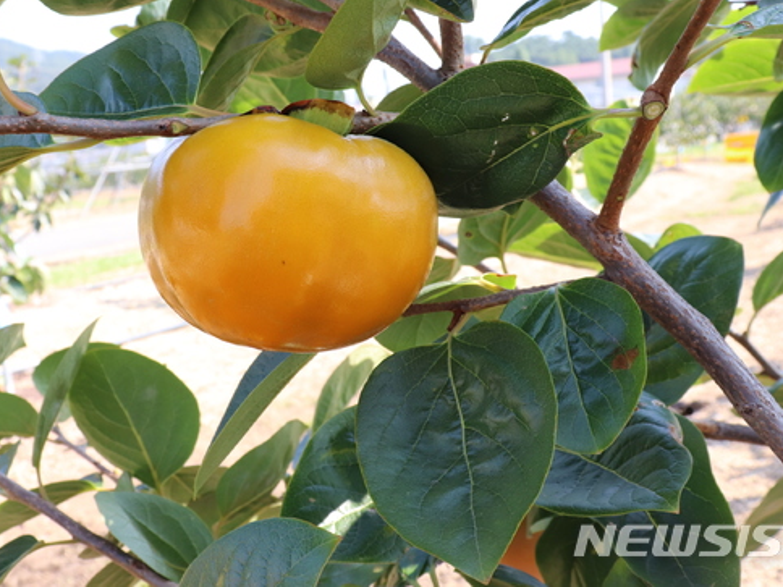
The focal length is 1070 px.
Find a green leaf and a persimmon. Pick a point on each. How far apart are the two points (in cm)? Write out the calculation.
Green leaf: pixel (458, 442), depth ≈ 32.3 cm
Persimmon: pixel (288, 233), depth ≈ 29.6 cm
Gap in the image plane ≈ 8.1 cm
Depth gap = 32.3 - 29.6 = 2.7 cm
Straight-line distance = √(gap in the image plane² + depth gap²) = √(8.1² + 2.7²) = 8.5 cm
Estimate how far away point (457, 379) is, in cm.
34.0
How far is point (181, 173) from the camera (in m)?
0.306
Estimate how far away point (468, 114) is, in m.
0.321
